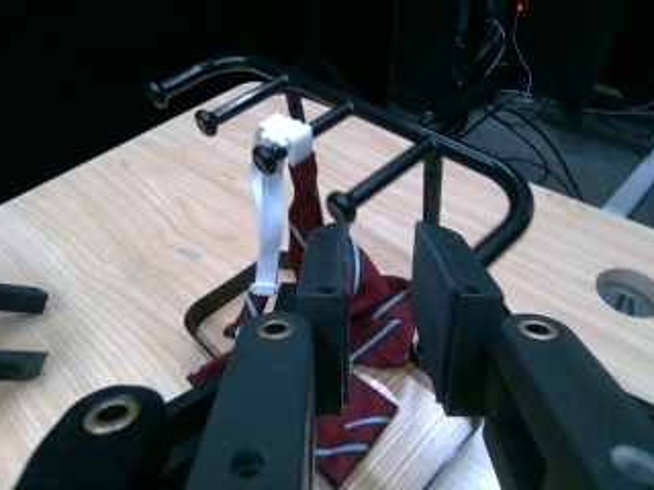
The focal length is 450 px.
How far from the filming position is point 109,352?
34.4cm

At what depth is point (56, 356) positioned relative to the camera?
0.35 meters

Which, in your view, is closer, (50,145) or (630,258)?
(630,258)

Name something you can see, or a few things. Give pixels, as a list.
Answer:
- tie (352, 423)

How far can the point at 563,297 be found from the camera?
339 millimetres

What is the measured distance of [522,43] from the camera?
1693 millimetres

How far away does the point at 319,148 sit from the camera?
517mm

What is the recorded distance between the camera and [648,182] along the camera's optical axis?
4.422 feet

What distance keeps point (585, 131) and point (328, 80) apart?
1.00m

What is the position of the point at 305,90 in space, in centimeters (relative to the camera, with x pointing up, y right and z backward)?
(7.4, -1.0, -21.3)

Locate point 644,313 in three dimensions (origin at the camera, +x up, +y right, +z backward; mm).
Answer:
(-53, 244, -329)

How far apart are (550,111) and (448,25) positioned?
0.63 metres

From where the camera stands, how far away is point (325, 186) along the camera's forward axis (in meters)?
0.46

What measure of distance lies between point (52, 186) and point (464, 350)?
0.55 meters

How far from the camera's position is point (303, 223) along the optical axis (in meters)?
0.21

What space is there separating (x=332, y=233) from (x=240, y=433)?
2.22 inches

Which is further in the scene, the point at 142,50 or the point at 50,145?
the point at 142,50

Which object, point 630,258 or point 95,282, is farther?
point 95,282
